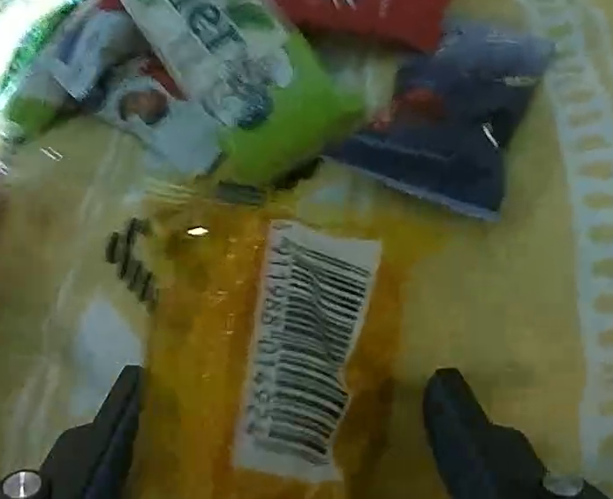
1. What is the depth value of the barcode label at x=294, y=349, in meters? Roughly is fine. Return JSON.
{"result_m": 0.11}
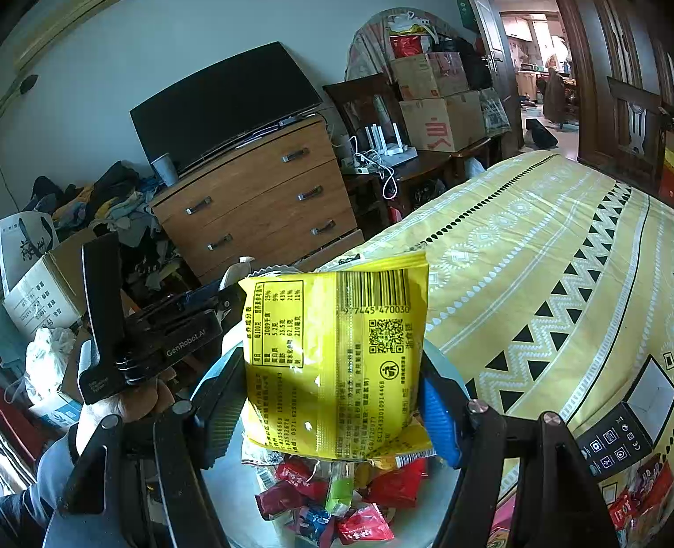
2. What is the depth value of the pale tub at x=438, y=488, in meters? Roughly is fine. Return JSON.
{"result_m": 0.22}
